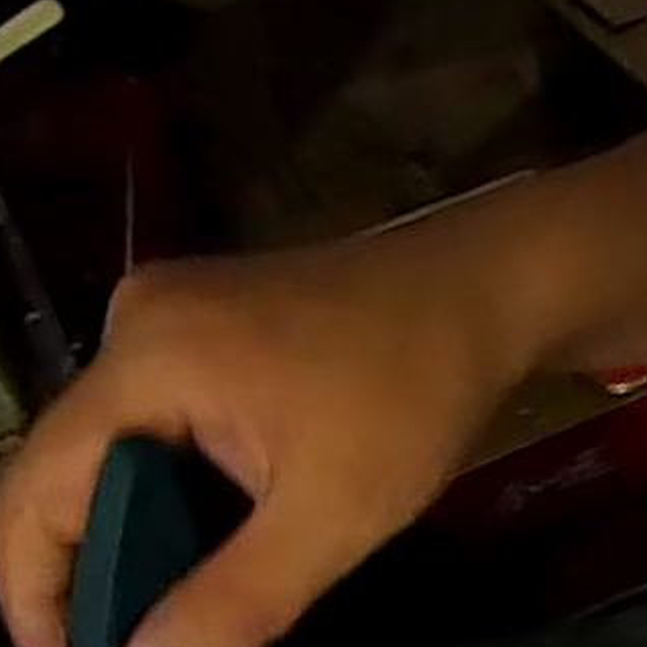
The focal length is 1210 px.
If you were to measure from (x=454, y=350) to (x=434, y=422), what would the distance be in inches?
0.65

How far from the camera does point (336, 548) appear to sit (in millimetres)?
255

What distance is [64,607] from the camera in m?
0.262

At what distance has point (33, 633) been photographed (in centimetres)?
26.6

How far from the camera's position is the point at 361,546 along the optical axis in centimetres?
25.8

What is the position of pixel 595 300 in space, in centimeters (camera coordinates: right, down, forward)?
(6.7, -0.6, 29.5)

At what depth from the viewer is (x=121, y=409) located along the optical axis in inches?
9.81

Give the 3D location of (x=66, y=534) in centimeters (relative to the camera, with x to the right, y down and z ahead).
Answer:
(-5.2, 4.4, 25.4)

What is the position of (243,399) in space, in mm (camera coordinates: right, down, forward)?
(-16, 16, 250)

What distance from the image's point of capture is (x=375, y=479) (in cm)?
25.8

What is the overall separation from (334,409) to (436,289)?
0.037 meters

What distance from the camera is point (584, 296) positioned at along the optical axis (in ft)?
0.963

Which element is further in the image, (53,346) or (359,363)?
(53,346)

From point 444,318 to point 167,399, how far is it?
6.2 centimetres

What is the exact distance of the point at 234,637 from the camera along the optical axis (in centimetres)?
25.4

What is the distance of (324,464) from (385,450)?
0.046 feet

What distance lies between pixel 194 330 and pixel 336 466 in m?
0.040

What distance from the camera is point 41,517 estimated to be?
253 mm

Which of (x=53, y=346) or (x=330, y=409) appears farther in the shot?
(x=53, y=346)

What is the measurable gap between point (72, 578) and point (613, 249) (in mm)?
151
